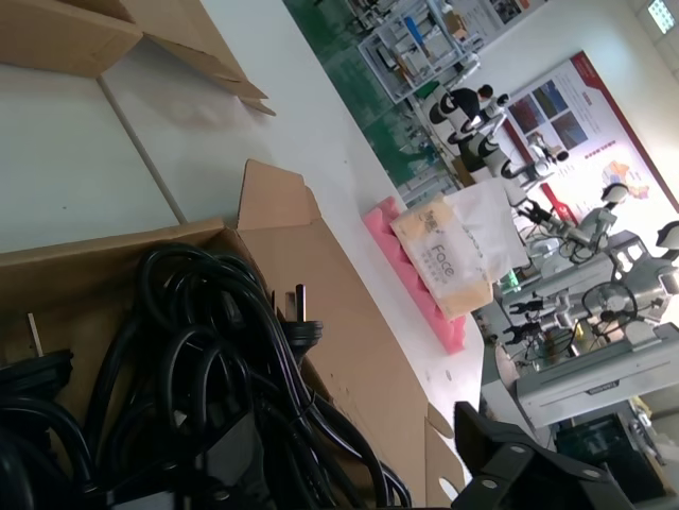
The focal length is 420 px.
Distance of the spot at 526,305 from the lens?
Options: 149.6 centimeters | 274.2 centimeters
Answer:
274.2 centimeters
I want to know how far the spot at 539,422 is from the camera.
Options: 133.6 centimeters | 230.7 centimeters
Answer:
230.7 centimeters
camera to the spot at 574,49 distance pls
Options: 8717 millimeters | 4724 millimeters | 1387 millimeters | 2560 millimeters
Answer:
4724 millimeters
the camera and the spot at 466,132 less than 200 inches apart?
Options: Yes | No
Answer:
Yes
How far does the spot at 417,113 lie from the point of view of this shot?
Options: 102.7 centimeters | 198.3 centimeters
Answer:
198.3 centimeters
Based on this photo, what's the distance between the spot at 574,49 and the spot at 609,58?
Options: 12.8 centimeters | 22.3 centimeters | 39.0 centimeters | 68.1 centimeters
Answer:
39.0 centimeters
